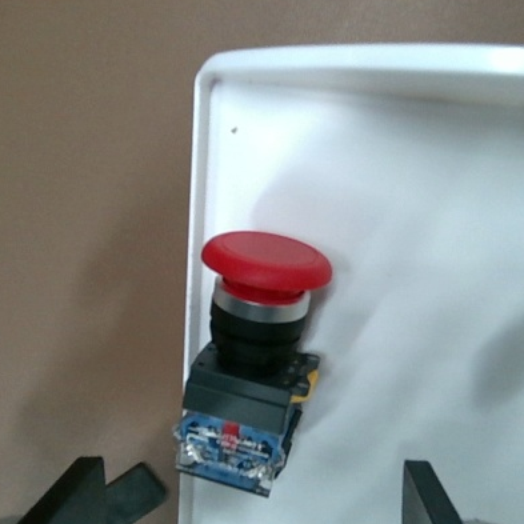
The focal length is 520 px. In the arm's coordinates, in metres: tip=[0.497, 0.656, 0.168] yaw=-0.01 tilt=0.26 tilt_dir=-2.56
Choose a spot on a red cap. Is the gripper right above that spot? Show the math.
Red cap: at (264, 267)
Spot straight below the gripper: (286, 412)
Offset right in the image ≈ -0.007 m
Offset up in the image ≈ 0.059 m
Image right, in the arm's axes = (cos(yaw), sin(yaw)) = (cos(-0.01), sin(-0.01)) = (1.000, -0.010)
Image up, in the arm's axes = (-sin(yaw), cos(yaw)) = (0.010, 1.000)
Move = offset right · image right + offset up · image up = -0.007 · (1.000, -0.010) + 0.059 · (0.010, 1.000) = (-0.006, 0.059) m
New position = tip + move = (0.497, 0.656) + (-0.006, 0.059) = (0.491, 0.715) m
Distance to move = √((-0.006)² + 0.059²) = 0.059 m
Lined up (within 0.02 m)? 0.059 ≥ 0.02, so no
